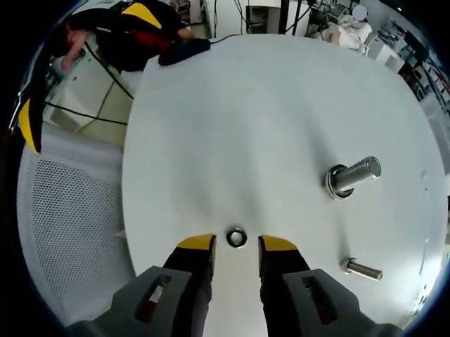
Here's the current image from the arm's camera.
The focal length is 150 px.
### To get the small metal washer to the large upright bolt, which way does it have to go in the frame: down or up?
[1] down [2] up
[2] up

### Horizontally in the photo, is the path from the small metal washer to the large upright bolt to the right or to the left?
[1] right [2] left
[1] right

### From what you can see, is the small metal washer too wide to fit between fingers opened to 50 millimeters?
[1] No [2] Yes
[1] No

